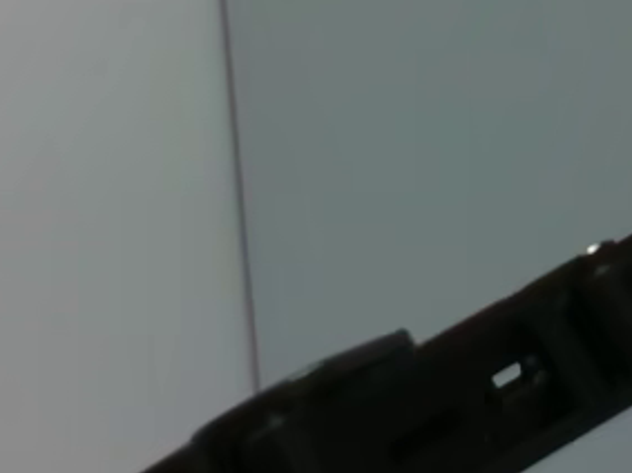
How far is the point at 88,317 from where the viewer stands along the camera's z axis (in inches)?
30.68

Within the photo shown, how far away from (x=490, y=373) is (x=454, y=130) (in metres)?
0.50

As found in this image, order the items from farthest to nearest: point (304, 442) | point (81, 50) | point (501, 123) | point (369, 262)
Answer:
point (81, 50) > point (369, 262) > point (501, 123) > point (304, 442)

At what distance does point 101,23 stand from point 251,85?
0.317ft

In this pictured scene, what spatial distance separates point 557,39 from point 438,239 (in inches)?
4.85

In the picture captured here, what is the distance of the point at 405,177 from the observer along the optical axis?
697 millimetres

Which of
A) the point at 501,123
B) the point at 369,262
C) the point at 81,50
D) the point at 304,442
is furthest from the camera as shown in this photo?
the point at 81,50

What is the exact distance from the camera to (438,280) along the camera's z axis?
67.2 cm

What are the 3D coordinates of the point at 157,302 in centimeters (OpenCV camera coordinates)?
(-9.2, 3.8, 79.8)

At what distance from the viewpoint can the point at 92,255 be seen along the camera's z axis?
2.584ft

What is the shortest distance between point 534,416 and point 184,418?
63.1cm

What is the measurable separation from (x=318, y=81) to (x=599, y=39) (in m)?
0.22

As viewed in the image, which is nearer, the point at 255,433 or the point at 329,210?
the point at 255,433

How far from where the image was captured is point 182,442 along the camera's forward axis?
2.584 feet

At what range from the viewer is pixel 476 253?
2.134 ft

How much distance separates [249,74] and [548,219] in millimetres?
280

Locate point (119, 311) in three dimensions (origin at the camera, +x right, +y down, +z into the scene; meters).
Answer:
(-0.112, 0.042, 0.788)

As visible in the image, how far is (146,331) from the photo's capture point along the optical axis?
0.79 meters

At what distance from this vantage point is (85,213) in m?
0.79

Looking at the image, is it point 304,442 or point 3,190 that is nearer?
point 304,442

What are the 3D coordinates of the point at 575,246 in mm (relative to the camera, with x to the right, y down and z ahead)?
(115, 5, 596)

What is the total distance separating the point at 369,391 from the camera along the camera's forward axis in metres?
0.17

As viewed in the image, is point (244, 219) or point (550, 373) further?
point (244, 219)
